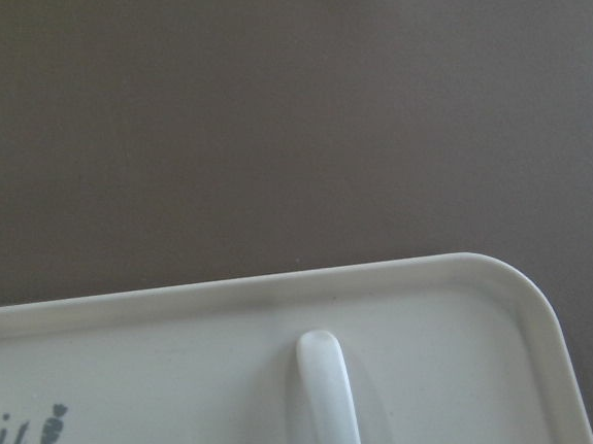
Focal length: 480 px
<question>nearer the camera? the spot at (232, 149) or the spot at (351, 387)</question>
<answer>The spot at (351, 387).</answer>
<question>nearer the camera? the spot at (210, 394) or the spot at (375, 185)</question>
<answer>The spot at (210, 394).</answer>
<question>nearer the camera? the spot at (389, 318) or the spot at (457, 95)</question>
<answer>The spot at (389, 318).</answer>
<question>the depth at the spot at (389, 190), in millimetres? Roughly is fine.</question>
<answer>216 mm.</answer>
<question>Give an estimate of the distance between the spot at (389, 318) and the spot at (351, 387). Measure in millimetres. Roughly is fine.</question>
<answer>31 mm.</answer>
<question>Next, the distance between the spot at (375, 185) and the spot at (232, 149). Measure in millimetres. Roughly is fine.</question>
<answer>67 mm.</answer>
